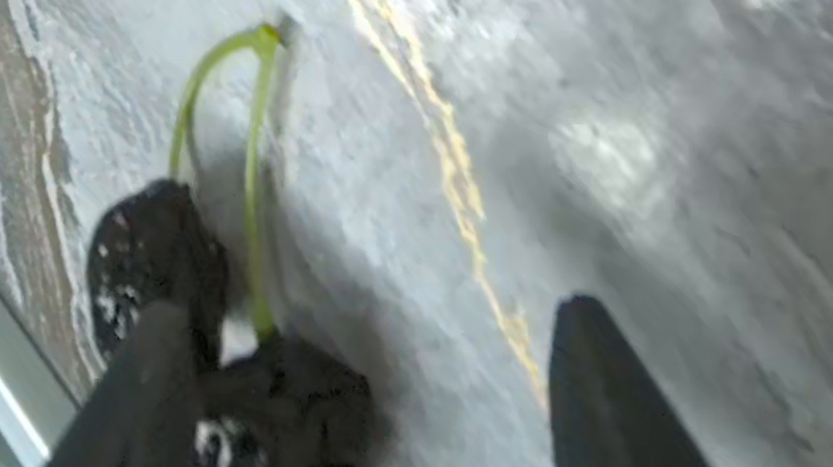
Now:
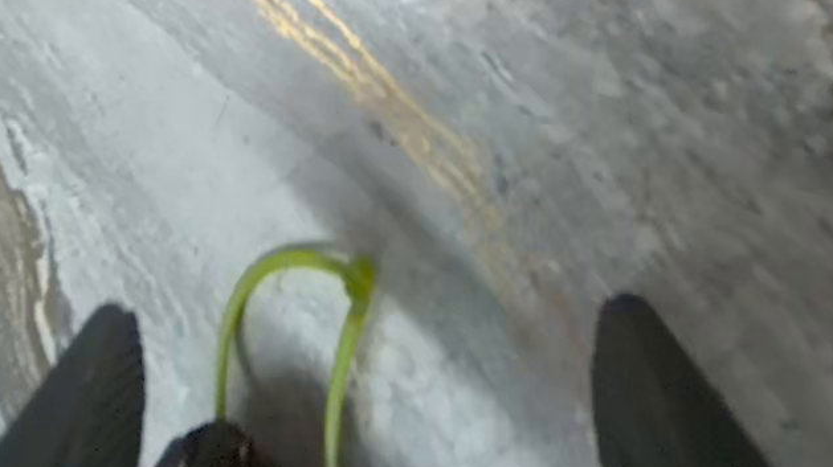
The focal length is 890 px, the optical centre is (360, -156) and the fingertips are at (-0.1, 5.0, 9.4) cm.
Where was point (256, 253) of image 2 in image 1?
[199, 56]
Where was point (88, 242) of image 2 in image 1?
[82, 87]
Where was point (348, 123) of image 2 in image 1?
out of view
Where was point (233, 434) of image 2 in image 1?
[176, 190]
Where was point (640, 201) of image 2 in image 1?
out of view
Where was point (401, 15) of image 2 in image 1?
out of view
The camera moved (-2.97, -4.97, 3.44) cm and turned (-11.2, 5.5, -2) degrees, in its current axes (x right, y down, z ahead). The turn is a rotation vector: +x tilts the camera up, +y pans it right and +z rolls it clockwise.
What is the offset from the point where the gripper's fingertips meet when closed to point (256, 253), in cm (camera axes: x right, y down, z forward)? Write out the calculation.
In image 1: (199, 56)
Lens distortion: small
With the camera's turn undone = (199, 56) rotated by (11.2, -5.5, 2) degrees = (110, -126)
Disparity in y = -126 - 253 = -379 px
Pixels from centre = -126 - (-156) = 30 px
Depth = (focal length · move down - pixels from centre · move ahead) / disparity = (890 · (-4.97) - 30 · 3.44) / (-379) = (-4423.3 - 103.2) / (-379) = -4526.5 / (-379) = 11.9 cm
Right of the camera ≈ -1.4 cm
Down from the camera ≈ 5.1 cm
Offset = (right, down, depth) - fingertips = (-1.4, 5.1, 11.9) - (-0.1, 5.0, 9.4) = (-1.3, 0.1, 2.5) cm
Between the fingers? no
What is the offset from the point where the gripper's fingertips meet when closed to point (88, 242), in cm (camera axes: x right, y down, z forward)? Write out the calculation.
In image 1: (82, 87)
Lens distortion: small
With the camera's turn undone = (82, 87) rotated by (11.2, -5.5, 2) degrees = (-10, -99)
Disparity in y = -99 - 242 = -341 px
Pixels from centre = -99 - (-156) = 57 px
Depth = (focal length · move down - pixels from centre · move ahead) / disparity = (890 · (-4.97) - 57 · 3.44) / (-341) = (-4423.3 - 196.08) / (-341) = -4619.38 / (-341) = 13.5 cm
Right of the camera ≈ -4.1 cm
Down from the camera ≈ 5.7 cm
Offset = (right, down, depth) - fingertips = (-4.1, 5.7, 13.5) - (-0.1, 5.0, 9.4) = (-4.0, 0.7, 4.1) cm
Between the fingers? no
